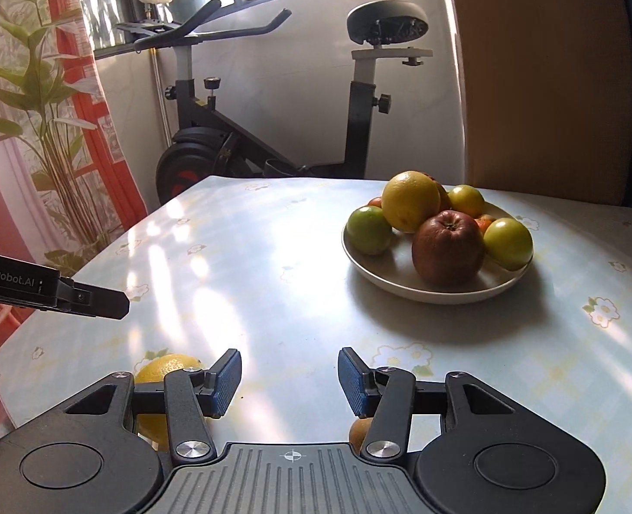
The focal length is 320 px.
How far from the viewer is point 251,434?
18.5 cm

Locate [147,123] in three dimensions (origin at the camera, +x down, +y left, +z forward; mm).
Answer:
(-590, 711, 1180)

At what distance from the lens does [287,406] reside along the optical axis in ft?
0.658

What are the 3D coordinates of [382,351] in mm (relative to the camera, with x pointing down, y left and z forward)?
(69, -50, 229)

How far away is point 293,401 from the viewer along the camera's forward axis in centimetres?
20.3

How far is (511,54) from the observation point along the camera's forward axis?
1.106 ft

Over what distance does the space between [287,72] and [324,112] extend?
20.6 centimetres

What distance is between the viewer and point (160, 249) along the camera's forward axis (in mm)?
422

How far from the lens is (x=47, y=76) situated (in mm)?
497

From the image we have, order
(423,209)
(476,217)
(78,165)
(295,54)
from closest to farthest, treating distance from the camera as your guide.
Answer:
(423,209) < (476,217) < (78,165) < (295,54)

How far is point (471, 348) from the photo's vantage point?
0.215 meters

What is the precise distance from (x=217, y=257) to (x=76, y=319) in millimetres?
201

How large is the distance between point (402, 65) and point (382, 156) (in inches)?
13.37

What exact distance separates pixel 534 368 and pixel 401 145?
994 mm

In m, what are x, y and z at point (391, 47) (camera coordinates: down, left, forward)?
(-0.529, -0.200, 0.679)

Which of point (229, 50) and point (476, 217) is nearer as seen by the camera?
point (476, 217)

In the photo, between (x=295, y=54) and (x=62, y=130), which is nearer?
(x=62, y=130)

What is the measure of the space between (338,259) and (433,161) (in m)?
0.880

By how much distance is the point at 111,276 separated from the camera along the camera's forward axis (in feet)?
1.263

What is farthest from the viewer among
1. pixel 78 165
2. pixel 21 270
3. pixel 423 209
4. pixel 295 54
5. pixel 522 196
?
pixel 295 54

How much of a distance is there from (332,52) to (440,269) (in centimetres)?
98.7

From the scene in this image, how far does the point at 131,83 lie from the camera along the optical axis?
1057mm

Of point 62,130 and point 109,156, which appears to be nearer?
point 62,130
